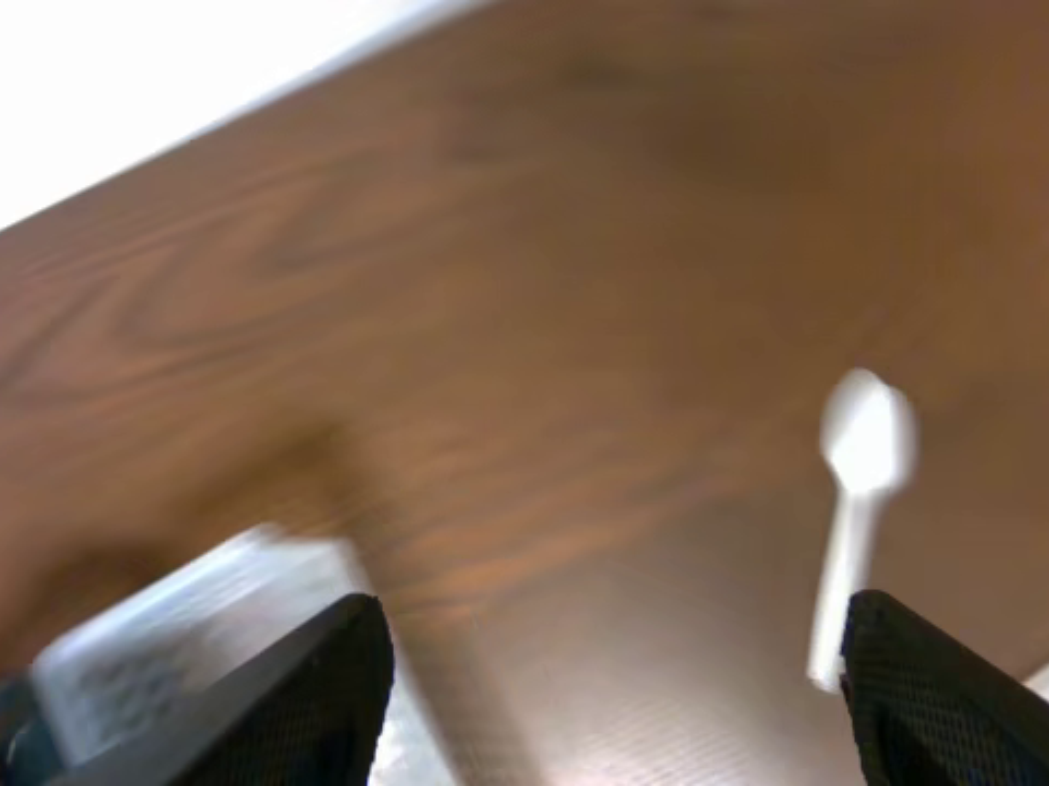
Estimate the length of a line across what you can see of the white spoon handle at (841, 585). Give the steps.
Real size ≈ 10.2 cm
Endpoints: (821, 687), (859, 499)
Size in the image = sqrt((859 - 821)^2 + (687 - 499)^2) = 192 px
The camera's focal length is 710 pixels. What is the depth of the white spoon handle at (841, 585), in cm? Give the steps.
Depth = focal length * real size / size in the image = 710 * 10.2 / 192 = 37.7 cm
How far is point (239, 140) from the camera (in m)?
0.452
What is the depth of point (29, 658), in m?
0.426
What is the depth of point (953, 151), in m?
0.402
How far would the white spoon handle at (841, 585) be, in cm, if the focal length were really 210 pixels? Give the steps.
Depth = focal length * real size / size in the image = 210 * 10.2 / 192 = 11.2 cm
